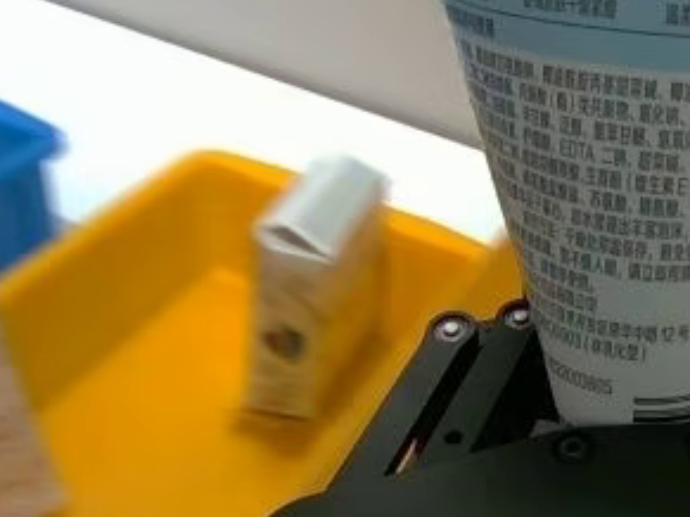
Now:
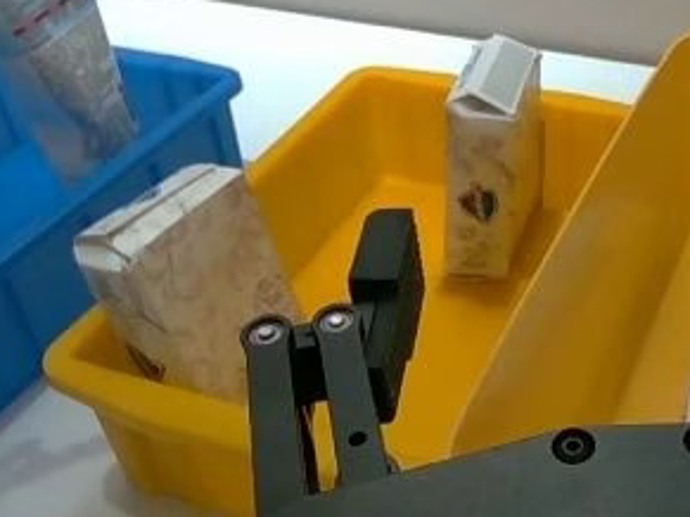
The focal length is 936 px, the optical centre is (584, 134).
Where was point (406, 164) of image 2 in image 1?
[240, 259]
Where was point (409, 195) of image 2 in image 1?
[237, 294]
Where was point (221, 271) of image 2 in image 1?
out of view
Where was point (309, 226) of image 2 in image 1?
[104, 324]
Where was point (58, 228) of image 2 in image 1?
out of view
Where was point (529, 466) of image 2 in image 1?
on the gripper
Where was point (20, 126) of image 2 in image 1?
out of view
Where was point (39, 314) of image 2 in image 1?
out of view
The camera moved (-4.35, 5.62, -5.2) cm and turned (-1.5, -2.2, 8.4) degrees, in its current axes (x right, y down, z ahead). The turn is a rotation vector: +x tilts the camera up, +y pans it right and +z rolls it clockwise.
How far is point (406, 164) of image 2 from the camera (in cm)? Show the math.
Same point in image 1: (240, 259)
Lens distortion: small
Without the rotation = (240, 259) rotated by (1.5, 2.2, -8.4) degrees = (301, 278)
Disparity in y = 278 - 164 = 114 px
Pixels from centre = 278 - 134 = 144 px
Depth = (focal length × move down - pixels from centre × move ahead) / disparity = (936 × 5.62 - 144 × (-5.2)) / 114 = (5260.32 - (-748.8)) / 114 = 6009.12 / 114 = 52.7 cm
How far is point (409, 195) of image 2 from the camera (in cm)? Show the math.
Same point in image 1: (237, 294)
Lens distortion: small
Without the rotation = (237, 294) rotated by (1.5, 2.2, -8.4) degrees = (303, 313)
Disparity in y = 313 - 195 = 118 px
Pixels from centre = 313 - 134 = 179 px
Depth = (focal length × move down - pixels from centre × move ahead) / disparity = (936 × 5.62 - 179 × (-5.2)) / 118 = (5260.32 - (-930.8)) / 118 = 6191.12 / 118 = 52.5 cm
